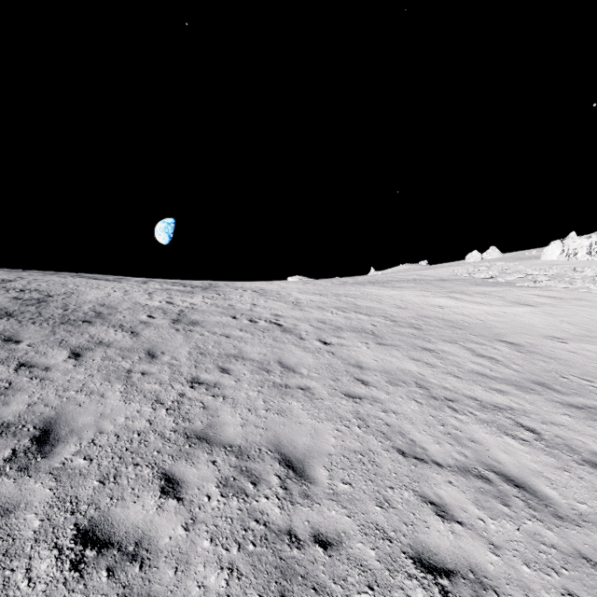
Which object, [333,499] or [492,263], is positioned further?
[492,263]

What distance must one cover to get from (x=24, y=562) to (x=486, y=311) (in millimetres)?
21614

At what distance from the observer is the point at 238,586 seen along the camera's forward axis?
3264mm

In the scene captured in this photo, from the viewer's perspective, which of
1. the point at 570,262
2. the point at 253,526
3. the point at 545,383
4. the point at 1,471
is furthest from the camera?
the point at 570,262

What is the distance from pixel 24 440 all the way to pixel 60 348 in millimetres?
4670

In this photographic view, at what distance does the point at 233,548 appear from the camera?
12.0 ft

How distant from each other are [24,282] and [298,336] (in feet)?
68.6

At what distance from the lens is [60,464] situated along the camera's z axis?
453cm

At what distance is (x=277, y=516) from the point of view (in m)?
4.18

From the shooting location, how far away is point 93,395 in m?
6.48

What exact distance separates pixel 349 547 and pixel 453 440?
377 cm

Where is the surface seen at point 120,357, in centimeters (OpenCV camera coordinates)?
(-513, 171, 861)

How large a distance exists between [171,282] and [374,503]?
31.5m

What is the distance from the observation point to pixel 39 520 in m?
3.64

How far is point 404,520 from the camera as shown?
437cm

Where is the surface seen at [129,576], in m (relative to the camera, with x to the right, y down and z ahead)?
(-1.81, 2.98, 3.20)

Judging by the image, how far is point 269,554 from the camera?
3.65 m

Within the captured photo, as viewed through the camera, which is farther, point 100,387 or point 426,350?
point 426,350

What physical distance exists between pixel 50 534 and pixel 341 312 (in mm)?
15358

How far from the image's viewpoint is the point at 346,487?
4.85 m

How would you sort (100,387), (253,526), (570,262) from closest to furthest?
(253,526) → (100,387) → (570,262)

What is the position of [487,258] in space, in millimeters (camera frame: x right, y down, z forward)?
(39511, -8292, 62438)

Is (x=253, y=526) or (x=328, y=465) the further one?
(x=328, y=465)
